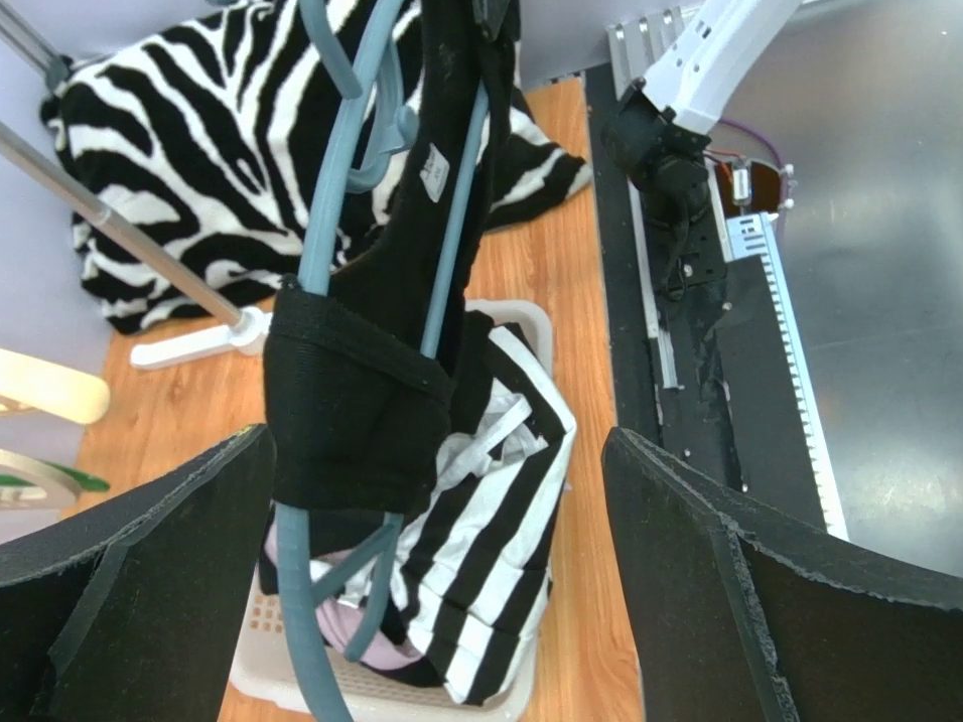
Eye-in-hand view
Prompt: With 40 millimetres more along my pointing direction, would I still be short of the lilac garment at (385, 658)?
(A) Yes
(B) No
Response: (A) Yes

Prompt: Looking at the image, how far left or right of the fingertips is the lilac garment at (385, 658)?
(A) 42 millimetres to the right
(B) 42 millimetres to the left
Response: (B) 42 millimetres to the left

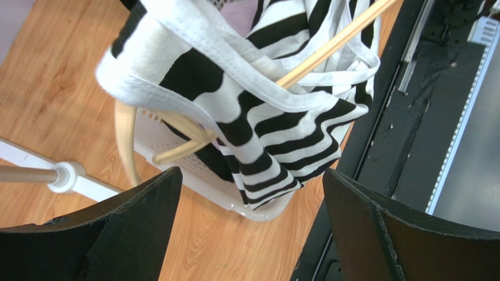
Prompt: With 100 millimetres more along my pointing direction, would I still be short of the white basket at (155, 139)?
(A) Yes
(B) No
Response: (A) Yes

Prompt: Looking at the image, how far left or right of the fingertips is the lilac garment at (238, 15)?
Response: 19 millimetres to the left

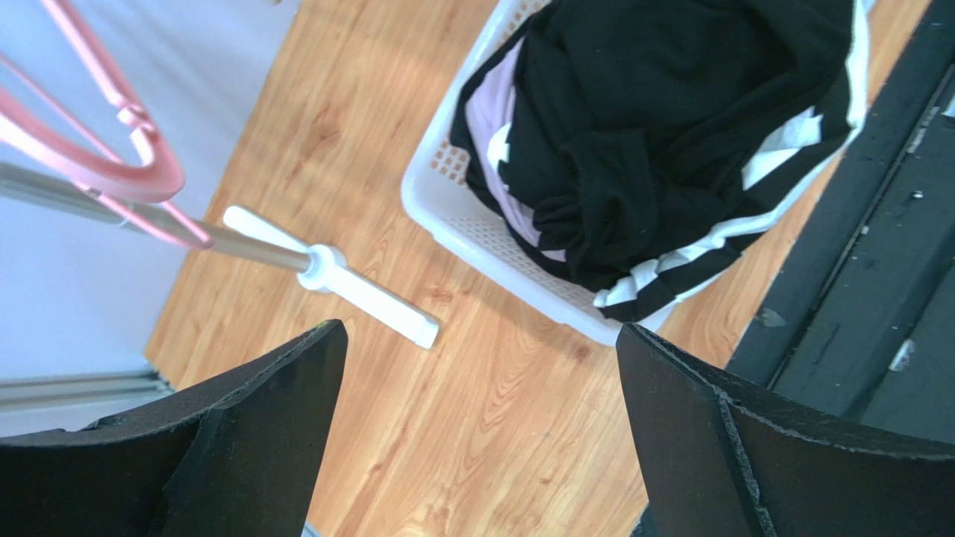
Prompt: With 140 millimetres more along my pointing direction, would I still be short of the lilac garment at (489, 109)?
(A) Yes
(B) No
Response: (A) Yes

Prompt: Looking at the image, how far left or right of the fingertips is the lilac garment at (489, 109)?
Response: 2 millimetres to the right

